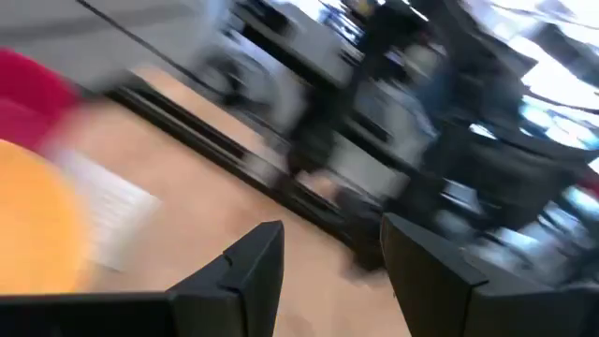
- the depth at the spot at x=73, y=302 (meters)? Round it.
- About 0.04 meters.
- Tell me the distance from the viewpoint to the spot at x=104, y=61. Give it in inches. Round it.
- About 71 inches.
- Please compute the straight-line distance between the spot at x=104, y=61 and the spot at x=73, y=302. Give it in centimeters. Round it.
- About 223 centimeters.
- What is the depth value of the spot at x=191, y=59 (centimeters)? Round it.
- About 232 centimeters.
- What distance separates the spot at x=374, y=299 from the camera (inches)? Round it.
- About 23 inches.
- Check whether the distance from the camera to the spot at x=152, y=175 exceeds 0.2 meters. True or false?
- True.
